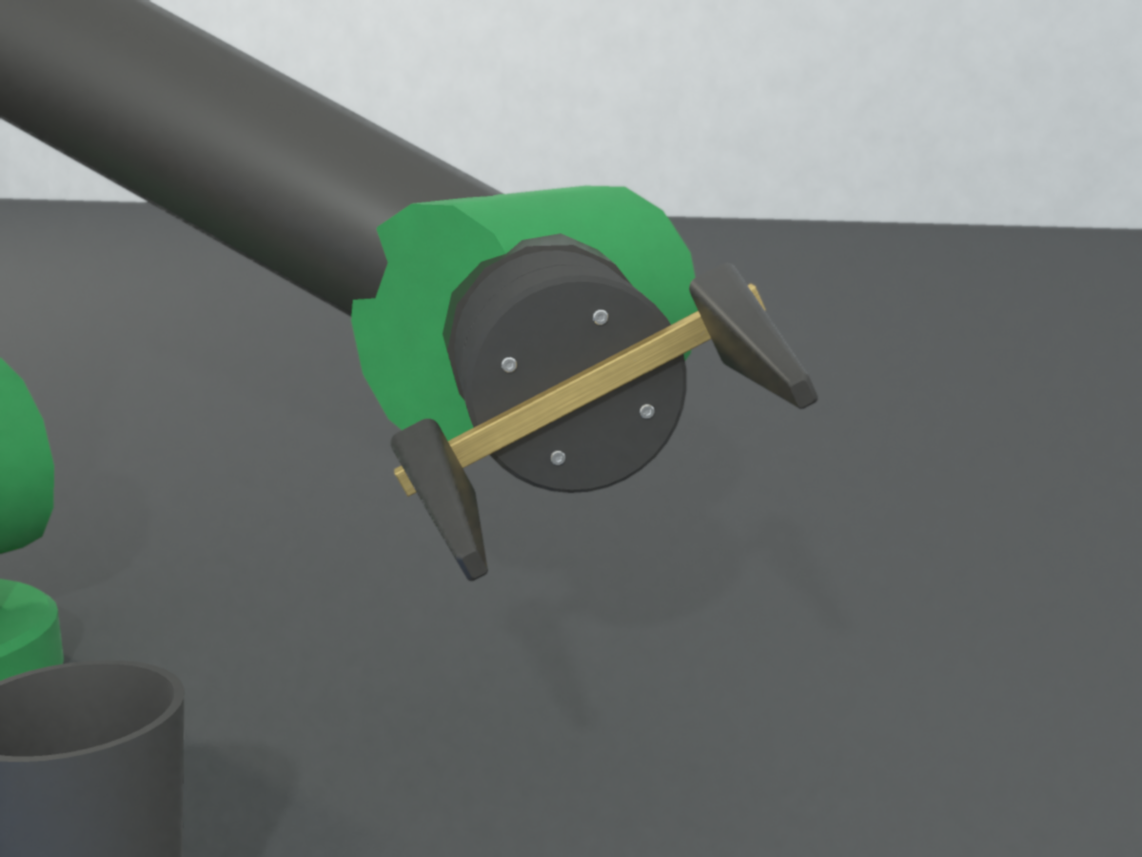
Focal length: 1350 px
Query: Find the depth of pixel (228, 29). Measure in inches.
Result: 137 in
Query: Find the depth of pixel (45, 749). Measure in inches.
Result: 17 in
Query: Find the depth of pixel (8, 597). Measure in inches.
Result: 27 in
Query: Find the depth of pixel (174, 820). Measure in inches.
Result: 16 in
